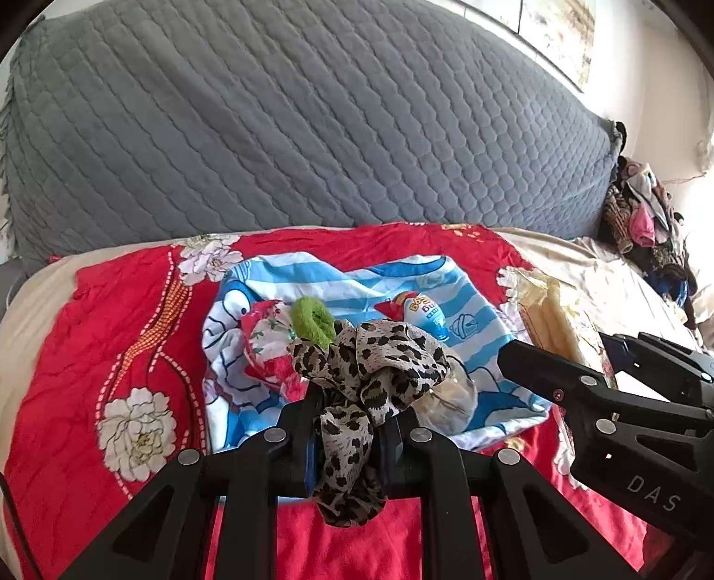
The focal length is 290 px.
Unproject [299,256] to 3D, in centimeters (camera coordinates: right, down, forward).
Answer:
(-6.0, -3.5, 29.6)

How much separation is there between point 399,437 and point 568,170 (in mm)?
1083

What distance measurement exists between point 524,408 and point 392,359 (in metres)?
0.208

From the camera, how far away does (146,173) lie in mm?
368

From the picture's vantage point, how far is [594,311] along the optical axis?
470mm

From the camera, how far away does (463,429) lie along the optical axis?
20.1cm

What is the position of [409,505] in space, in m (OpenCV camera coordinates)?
(0.044, 0.174, 0.181)

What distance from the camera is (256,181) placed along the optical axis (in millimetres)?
464

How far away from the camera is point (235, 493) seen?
0.050 m

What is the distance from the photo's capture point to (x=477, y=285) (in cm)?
41.2

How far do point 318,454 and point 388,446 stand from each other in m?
0.022

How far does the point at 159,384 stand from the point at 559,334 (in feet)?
1.010

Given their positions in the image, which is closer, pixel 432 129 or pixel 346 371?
pixel 346 371

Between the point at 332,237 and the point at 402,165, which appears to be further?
the point at 402,165

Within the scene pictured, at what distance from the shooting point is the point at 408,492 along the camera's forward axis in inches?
2.45

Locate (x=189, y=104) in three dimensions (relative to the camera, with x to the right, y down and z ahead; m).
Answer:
(-0.275, -0.315, 0.342)

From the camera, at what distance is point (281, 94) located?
1.305ft

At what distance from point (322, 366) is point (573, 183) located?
1116 millimetres

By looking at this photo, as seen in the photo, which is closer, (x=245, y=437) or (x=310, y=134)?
(x=245, y=437)

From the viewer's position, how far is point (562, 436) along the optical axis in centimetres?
22.2

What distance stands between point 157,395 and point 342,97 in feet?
1.735

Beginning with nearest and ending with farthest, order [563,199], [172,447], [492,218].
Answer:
1. [172,447]
2. [492,218]
3. [563,199]

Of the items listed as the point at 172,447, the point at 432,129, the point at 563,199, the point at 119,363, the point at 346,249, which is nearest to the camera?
the point at 172,447
